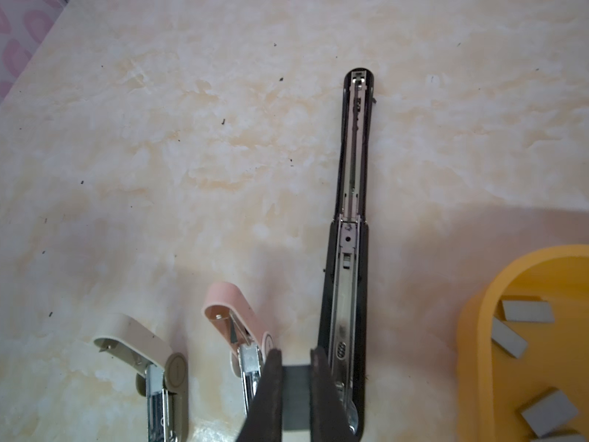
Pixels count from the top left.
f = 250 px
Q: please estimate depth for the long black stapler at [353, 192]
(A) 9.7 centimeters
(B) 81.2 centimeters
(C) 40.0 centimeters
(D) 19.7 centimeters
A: (D) 19.7 centimeters
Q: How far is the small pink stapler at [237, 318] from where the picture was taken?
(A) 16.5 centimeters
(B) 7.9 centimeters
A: (A) 16.5 centimeters
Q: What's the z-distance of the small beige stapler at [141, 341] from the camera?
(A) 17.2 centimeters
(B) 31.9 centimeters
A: (A) 17.2 centimeters
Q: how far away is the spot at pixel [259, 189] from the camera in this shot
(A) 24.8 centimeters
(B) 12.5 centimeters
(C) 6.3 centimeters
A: (A) 24.8 centimeters
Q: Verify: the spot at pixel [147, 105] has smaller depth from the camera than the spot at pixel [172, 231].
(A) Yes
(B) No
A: (B) No
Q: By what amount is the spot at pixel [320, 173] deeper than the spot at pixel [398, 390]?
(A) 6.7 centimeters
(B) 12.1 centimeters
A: (A) 6.7 centimeters
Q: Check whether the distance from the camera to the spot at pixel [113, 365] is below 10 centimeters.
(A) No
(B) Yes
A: (A) No
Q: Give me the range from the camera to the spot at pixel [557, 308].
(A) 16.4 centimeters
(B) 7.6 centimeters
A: (A) 16.4 centimeters
